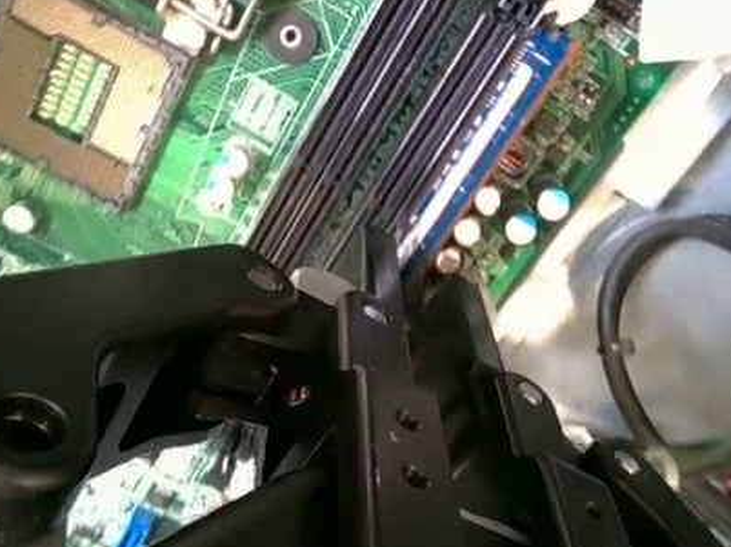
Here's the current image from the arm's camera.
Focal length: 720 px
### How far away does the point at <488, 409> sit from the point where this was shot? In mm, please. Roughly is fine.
about 123 mm

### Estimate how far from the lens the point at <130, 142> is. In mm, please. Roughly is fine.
about 174 mm

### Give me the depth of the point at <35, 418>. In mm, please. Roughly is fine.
about 70 mm

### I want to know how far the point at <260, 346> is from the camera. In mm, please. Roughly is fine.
about 104 mm

